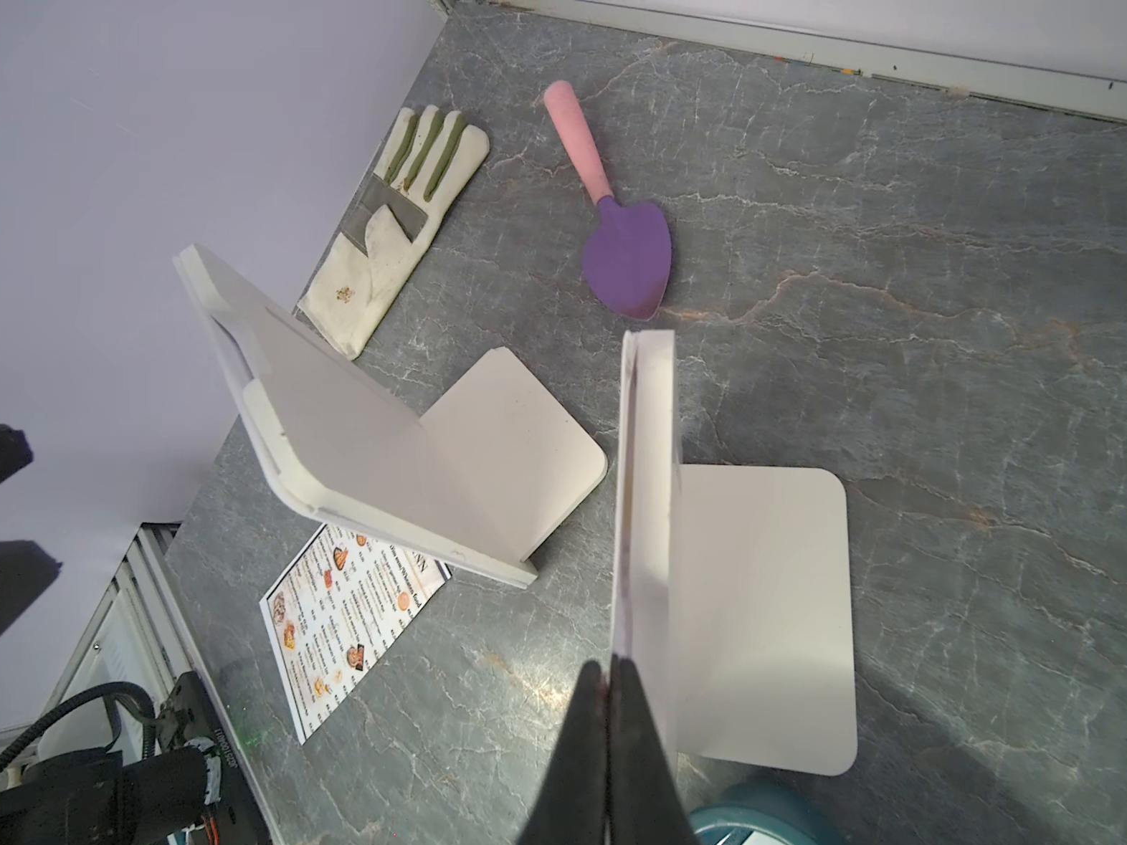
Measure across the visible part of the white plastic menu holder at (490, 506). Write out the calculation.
Real size ~ 21.4 cm
Edges: (223, 371), (587, 493)
Size in the image = sqrt((587 - 223)**2 + (493 - 371)**2) = 384 px
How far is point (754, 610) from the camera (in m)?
0.281
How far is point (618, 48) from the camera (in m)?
0.417
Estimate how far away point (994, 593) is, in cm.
23.9
